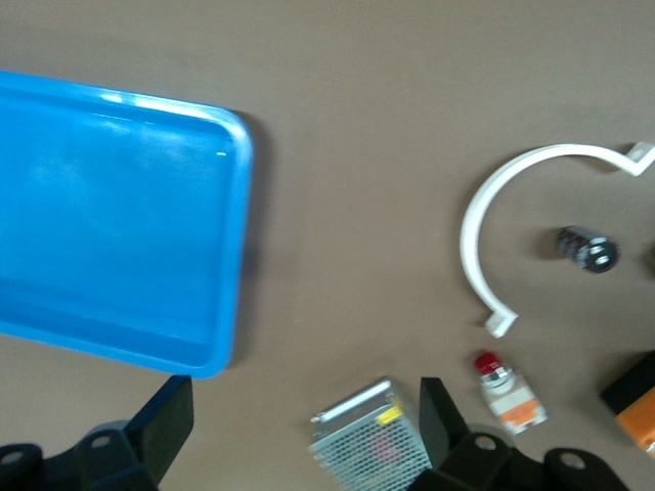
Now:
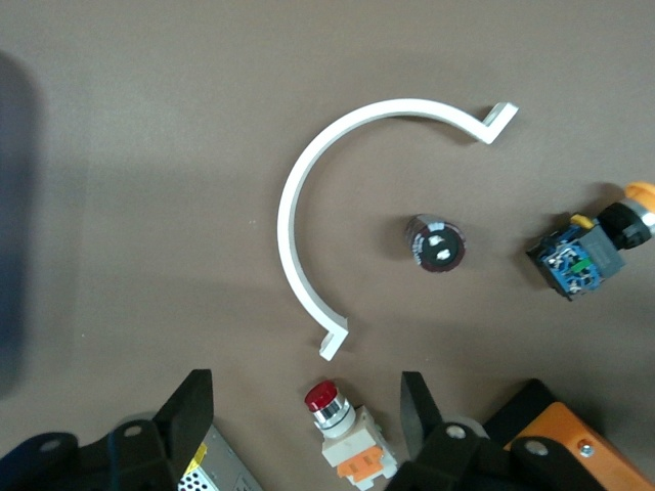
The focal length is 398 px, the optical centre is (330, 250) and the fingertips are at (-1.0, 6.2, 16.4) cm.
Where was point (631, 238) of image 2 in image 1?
out of view
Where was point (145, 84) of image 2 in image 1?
[357, 134]
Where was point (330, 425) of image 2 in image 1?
[497, 384]
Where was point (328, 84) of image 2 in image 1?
[501, 132]
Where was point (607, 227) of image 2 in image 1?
out of view
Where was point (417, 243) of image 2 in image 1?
[582, 252]
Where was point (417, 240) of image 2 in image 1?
[582, 250]
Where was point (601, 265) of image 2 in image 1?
out of view
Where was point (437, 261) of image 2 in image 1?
[596, 265]
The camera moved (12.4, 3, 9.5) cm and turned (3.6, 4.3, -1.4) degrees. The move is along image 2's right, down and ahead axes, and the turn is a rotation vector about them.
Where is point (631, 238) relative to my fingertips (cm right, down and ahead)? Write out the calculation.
Same point in image 1: out of view, so can't triangulate
Depth ≈ 23.4 cm
Right of the camera ≈ 17.9 cm
Down from the camera ≈ -0.7 cm
Offset = (right, down, depth) − fingertips = (17.9, -0.7, 23.4) − (-1.0, 6.2, 16.4) = (18.9, -6.9, 7.0) cm
Between the fingers? no
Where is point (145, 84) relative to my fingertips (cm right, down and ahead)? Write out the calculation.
Same point in image 1: (357, 134)
Lens distortion: small
Corrected for the turn = (357, 134) rotated by (-3.6, -4.3, 1.4) degrees = (329, 161)
Parallax in x = 329 − 145 = 184 px
Pixels from centre = 329 − 330 = -1 px
Depth = (focal length × move right − pixels from centre × move ahead) ÷ parallax = (398 × 12.4 − (-1) × 9.5) ÷ 184 = (4935.2 − (-9.5)) ÷ 184 = 4944.7 ÷ 184 = 26.9 cm
Right of the camera = (x − centre x) × depth ÷ focal length = (145 − 330) × 26.9 ÷ 398 = -12.5 cm
Down from the camera = (y − centre y) × depth ÷ focal length = (84 − 250) × 26.9 ÷ 398 = -11.2 cm
Offset = (right, down, depth) − fingertips = (-12.5, -11.2, 26.9) − (-1.0, 6.2, 16.4) = (-11.5, -17.4, 10.5) cm
Between the fingers? no
